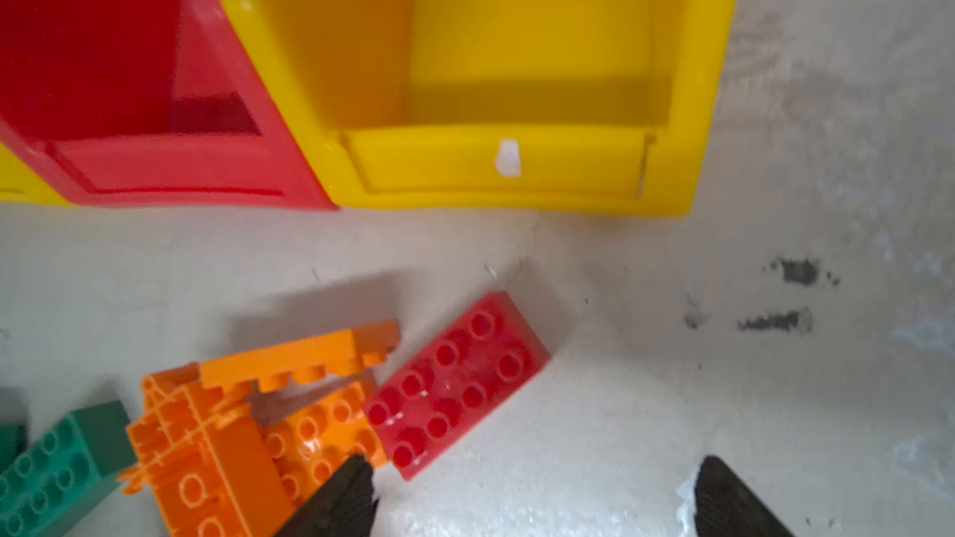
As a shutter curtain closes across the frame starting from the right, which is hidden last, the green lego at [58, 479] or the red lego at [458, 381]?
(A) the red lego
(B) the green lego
B
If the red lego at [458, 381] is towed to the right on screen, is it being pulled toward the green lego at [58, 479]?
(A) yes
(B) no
B
